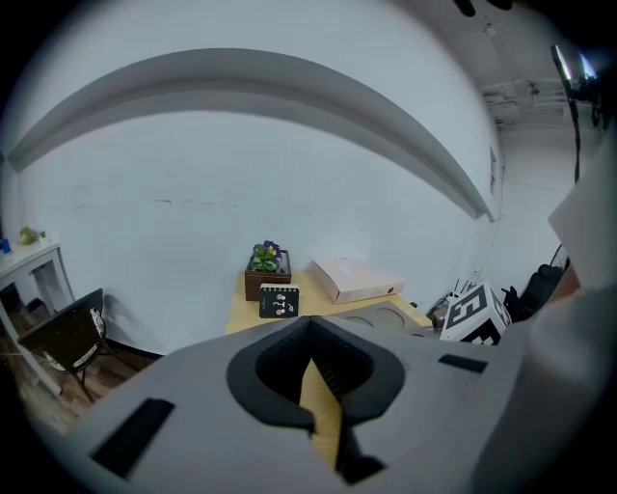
Tell me the distance between the camera and the point at [335, 183]. Report lengths in mm.
Answer: 569
Tell me the distance between the camera and the point at [206, 162]. Report lengths in mm.
Answer: 408
Tell me the distance between the camera and the point at [253, 273]. Report lengths in mm.
Answer: 372
Tell me the distance between the camera and the point at [395, 299]. Report lengths in mm.
Answer: 497
Tell me the distance between the camera and the point at [422, 233]. Report lengths in mm.
Answer: 831
Tell me the distance between the camera and the point at [429, 307]. Report lengths in mm.
Answer: 1226
Depth estimate for the point at [207, 221], please. Report lengths in mm.
Answer: 467
